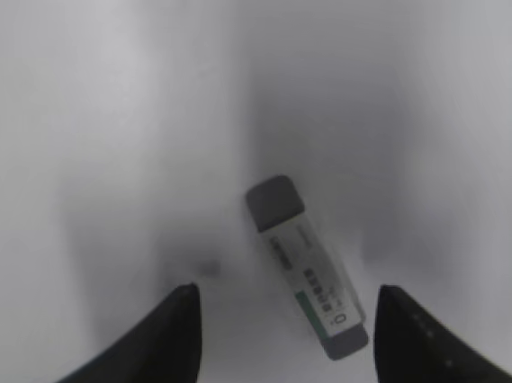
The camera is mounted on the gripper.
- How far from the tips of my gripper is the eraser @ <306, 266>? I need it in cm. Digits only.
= 2.1
